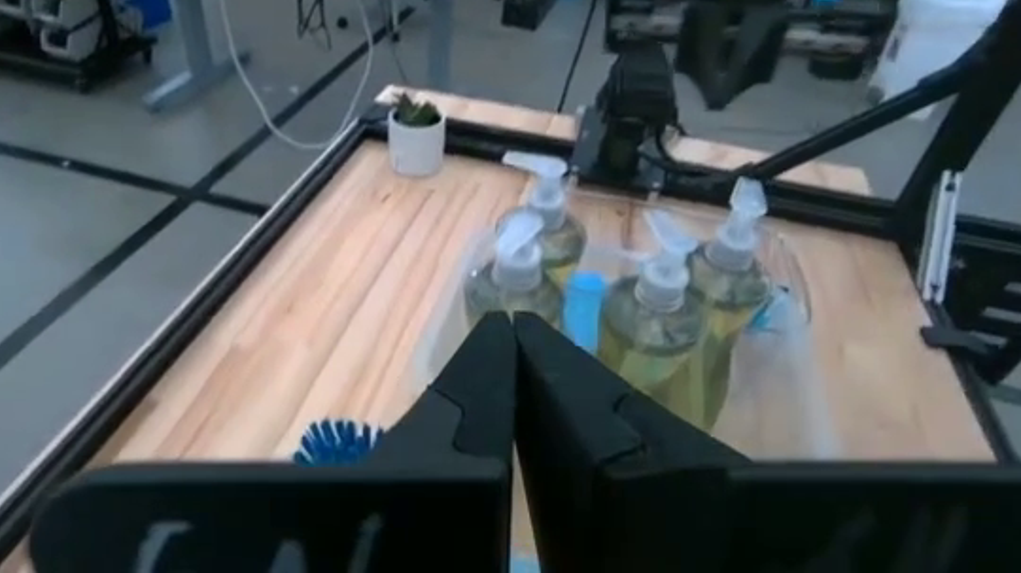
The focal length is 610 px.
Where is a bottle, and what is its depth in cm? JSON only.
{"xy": [653, 316], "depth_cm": 34.9}
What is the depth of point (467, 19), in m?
3.797
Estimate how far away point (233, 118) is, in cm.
273.5
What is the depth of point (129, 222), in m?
2.095
